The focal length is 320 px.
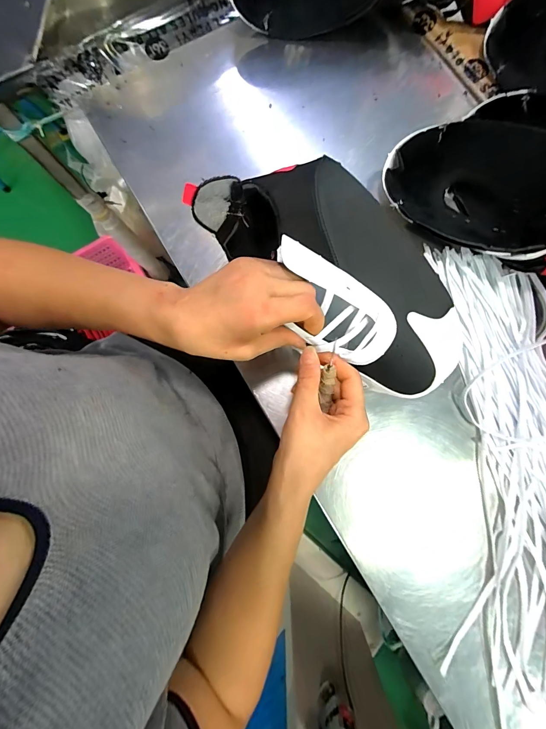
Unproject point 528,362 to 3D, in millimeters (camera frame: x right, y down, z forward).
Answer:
(305, -5, 369)

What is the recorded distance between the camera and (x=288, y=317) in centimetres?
23.2

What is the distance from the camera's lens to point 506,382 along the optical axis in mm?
369

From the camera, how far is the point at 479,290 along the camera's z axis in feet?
1.253

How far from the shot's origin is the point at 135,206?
0.941m

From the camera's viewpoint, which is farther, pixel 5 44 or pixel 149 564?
pixel 5 44

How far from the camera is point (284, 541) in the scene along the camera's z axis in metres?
0.274

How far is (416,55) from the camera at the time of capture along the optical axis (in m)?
0.437

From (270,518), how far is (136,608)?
10.8 centimetres

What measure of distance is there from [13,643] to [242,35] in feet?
2.261

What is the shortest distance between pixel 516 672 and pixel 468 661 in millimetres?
46

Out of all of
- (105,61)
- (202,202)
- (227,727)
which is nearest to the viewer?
(202,202)

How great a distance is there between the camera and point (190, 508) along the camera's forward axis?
241 millimetres

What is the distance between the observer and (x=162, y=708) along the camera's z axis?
0.769ft

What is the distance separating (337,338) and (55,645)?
0.246 metres

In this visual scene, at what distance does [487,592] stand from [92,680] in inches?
15.05

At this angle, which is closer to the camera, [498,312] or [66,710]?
[66,710]

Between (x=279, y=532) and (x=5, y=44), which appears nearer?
(x=279, y=532)

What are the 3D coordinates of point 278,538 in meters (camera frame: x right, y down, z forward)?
(0.006, 0.137, 0.271)

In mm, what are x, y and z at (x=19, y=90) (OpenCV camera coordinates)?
(-373, -408, 449)

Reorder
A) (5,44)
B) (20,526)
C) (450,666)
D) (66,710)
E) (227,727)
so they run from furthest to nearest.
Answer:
1. (5,44)
2. (450,666)
3. (227,727)
4. (20,526)
5. (66,710)

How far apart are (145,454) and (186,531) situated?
5.8 centimetres

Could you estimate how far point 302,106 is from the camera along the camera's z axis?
0.415m
